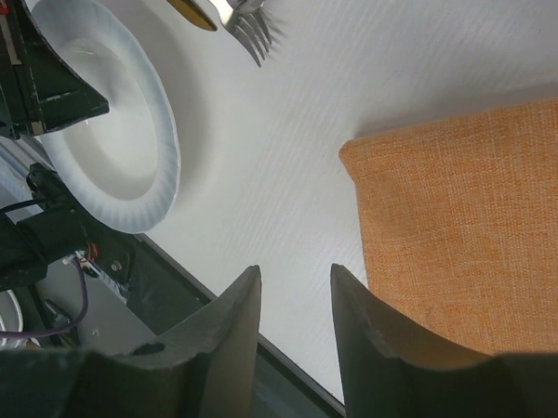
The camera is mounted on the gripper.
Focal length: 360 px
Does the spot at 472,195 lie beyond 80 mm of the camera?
Yes
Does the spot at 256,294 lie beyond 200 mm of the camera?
No
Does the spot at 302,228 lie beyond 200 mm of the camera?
Yes
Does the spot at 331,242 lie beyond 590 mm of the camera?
No
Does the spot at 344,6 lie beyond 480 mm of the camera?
No
